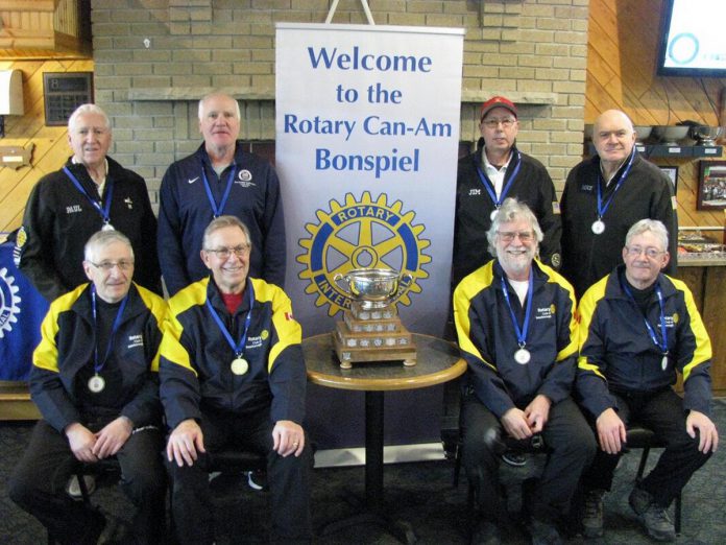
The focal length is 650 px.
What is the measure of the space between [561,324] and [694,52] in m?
2.78

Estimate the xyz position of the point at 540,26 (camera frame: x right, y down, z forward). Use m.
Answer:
(1.04, -1.43, 3.80)

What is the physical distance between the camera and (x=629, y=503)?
109 inches

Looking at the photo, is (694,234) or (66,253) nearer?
(66,253)

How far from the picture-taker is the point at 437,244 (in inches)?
121

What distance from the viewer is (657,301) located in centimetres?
260

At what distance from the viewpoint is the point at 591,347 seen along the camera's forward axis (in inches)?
103

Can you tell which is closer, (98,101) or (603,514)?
(603,514)

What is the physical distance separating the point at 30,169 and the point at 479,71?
3.00 m

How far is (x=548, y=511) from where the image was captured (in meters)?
2.49

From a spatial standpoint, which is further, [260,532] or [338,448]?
[338,448]

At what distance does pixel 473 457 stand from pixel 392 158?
1.37 metres

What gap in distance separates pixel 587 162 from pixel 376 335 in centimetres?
145

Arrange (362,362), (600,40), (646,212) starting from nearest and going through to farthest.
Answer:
(362,362)
(646,212)
(600,40)

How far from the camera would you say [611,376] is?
8.68 ft

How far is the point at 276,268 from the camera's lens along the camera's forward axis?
2812 millimetres

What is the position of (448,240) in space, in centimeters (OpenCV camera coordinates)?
(40, -15, 307)

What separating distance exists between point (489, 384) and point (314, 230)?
1067 mm

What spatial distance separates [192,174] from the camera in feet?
9.10

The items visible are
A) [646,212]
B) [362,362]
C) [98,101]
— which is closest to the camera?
[362,362]

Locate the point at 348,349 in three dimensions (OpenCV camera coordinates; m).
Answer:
(-0.05, 0.29, 2.43)

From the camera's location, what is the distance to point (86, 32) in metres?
3.83

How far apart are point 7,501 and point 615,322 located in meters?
2.72
